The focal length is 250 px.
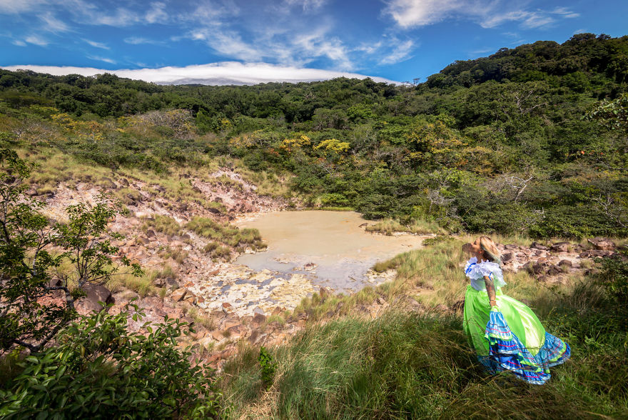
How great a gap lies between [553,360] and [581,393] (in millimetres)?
371

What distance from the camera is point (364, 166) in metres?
19.5

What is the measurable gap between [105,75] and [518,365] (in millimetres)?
70509

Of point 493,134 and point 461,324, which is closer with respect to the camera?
point 461,324

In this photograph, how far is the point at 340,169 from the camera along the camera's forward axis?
779 inches

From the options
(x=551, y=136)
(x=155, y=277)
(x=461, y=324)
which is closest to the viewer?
(x=461, y=324)

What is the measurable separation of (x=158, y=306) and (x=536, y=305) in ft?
22.2

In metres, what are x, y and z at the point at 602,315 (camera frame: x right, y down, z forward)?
(3.44, 1.25, 2.93)

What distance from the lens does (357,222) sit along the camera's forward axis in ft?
45.1

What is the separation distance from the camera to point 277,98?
41438 millimetres

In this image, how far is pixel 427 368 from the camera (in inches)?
91.5

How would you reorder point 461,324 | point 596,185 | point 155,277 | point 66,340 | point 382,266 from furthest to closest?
point 596,185 → point 382,266 → point 155,277 → point 461,324 → point 66,340

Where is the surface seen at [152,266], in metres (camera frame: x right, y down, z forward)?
(-4.33, 1.50, 6.60)

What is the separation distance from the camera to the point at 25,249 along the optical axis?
201cm

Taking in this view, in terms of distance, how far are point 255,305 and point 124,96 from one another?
150 feet

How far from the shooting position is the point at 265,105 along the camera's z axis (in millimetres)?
39438

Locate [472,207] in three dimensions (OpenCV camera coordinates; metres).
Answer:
(7.46, -0.12, 11.58)

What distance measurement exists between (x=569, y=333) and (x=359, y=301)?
3512mm

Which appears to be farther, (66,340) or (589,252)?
(589,252)

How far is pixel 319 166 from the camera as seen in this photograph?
768 inches

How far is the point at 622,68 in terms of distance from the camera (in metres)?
26.8

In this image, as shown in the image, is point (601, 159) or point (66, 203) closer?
point (66, 203)

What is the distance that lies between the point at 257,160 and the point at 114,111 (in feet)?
95.3
